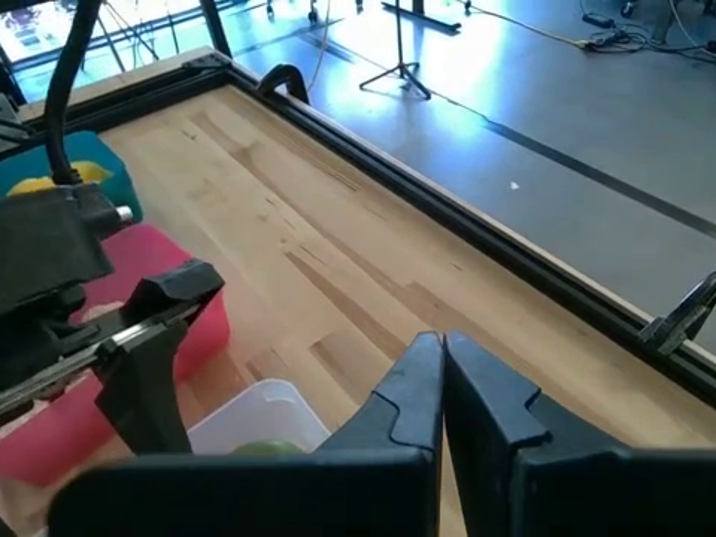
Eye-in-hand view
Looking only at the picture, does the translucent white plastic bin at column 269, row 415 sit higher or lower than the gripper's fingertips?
The translucent white plastic bin at column 269, row 415 is lower in the picture.
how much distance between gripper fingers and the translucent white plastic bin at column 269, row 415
226 mm away.
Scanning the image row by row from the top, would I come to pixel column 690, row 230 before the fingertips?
Yes.
